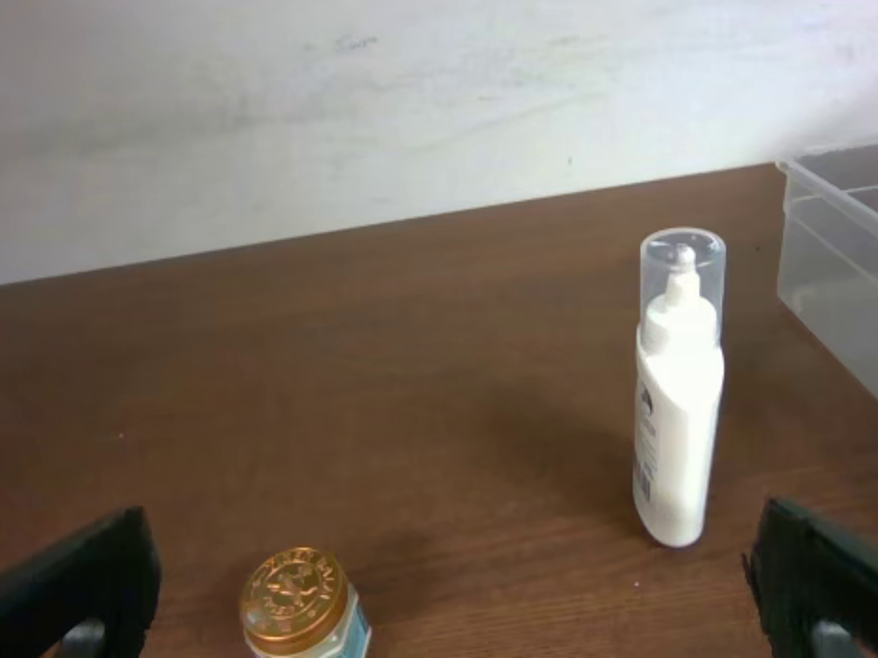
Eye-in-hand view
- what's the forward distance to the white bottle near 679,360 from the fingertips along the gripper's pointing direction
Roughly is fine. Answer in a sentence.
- The fingertips would draw even with the white bottle near 679,360 after a forward move of 12 centimetres.
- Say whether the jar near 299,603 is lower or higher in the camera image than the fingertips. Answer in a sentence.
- The jar near 299,603 is lower in the camera image.
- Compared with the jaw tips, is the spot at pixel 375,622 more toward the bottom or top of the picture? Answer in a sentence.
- The spot at pixel 375,622 is closer to the bottom edge than the jaw tips.
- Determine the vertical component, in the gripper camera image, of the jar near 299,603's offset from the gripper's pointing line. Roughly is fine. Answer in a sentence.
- On the wrist cam picture, the jar near 299,603 is away from where the fingers aim, vertically, by 12 centimetres down.
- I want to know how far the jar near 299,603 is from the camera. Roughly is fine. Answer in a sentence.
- The jar near 299,603 is at a depth of 22 centimetres.
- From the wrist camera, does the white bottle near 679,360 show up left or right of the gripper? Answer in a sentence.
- Measured against the claw, the white bottle near 679,360 lies right.
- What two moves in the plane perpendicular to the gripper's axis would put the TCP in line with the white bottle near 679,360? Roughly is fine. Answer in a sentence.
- To line the gripper up with the white bottle near 679,360 in its own frame, it should move 8 centimetres right and 4 centimetres down.
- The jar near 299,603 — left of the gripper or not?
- Yes
